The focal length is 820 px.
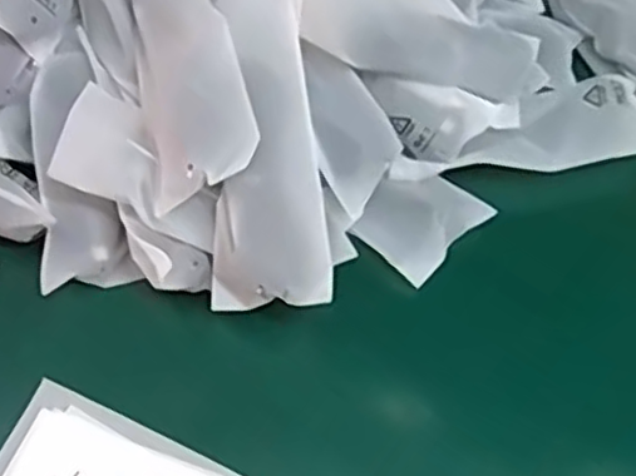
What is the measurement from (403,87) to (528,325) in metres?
0.139

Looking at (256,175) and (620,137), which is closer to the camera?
(256,175)

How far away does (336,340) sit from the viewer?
441mm

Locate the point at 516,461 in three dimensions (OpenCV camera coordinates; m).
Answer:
(0.100, 0.114, 0.419)

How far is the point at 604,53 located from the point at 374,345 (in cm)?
22.1

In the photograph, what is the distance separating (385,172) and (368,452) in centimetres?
15.0

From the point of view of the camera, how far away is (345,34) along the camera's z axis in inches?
16.45

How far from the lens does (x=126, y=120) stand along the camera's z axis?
0.421 metres

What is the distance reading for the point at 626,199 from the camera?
0.465 meters

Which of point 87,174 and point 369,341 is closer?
point 87,174

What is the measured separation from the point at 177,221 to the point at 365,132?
4.17 inches

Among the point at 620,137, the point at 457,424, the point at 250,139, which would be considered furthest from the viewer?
the point at 620,137

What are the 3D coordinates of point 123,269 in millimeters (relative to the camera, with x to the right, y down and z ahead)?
(-104, 17, 432)

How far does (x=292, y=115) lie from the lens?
404 mm

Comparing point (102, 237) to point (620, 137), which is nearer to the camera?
point (102, 237)

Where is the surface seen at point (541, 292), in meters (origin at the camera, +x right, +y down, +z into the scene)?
(0.115, 0.030, 0.444)

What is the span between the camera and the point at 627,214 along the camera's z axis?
46.0 cm

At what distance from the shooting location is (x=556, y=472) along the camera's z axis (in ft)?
1.355

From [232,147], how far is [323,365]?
5.04 inches

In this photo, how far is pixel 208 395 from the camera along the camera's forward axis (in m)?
0.423

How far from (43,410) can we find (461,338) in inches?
8.70

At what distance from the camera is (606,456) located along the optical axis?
1.348ft

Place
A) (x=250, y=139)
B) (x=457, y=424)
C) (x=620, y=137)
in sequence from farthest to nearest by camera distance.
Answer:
(x=620, y=137) > (x=457, y=424) > (x=250, y=139)
